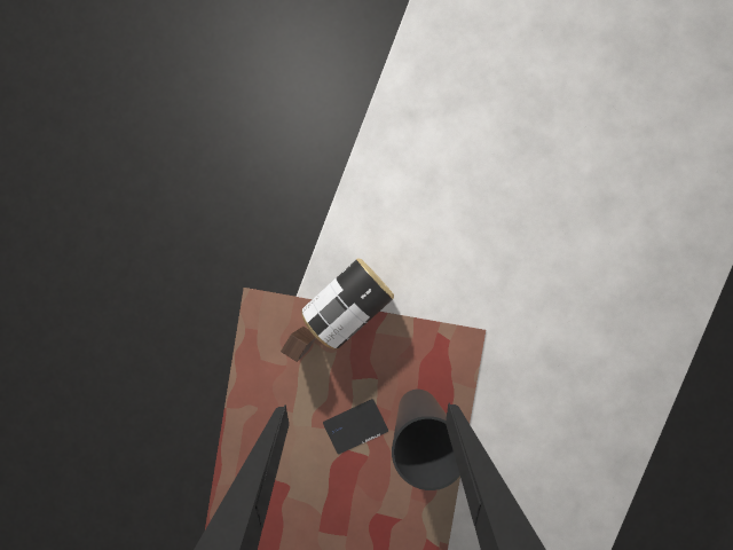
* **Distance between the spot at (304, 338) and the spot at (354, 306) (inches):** 3.5 in
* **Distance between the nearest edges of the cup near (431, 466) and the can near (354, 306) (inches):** 4.5 in
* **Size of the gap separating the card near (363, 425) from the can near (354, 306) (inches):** 3.9 in
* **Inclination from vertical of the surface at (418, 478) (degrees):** 7°
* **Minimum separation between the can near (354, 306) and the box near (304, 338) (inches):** 0.7 in
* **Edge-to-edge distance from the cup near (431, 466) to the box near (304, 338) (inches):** 5.8 in
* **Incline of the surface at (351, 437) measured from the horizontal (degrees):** 0°
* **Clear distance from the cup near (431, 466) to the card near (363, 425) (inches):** 1.0 in
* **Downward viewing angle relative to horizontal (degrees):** 86°
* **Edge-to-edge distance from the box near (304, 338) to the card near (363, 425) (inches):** 4.2 in
